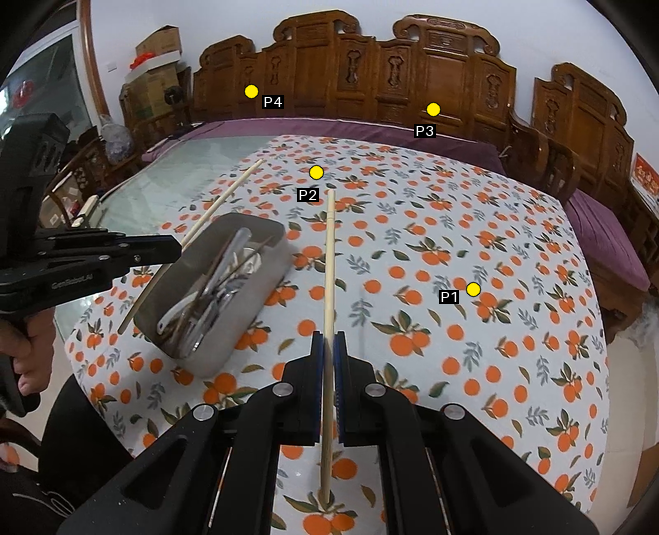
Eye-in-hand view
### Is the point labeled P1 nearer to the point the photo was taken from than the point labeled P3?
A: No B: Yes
B: Yes

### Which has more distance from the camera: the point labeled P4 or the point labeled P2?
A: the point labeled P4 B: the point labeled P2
A: the point labeled P4

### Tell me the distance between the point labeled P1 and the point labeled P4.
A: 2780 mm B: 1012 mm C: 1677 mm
C: 1677 mm

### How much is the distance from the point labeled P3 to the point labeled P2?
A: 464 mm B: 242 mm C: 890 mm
C: 890 mm

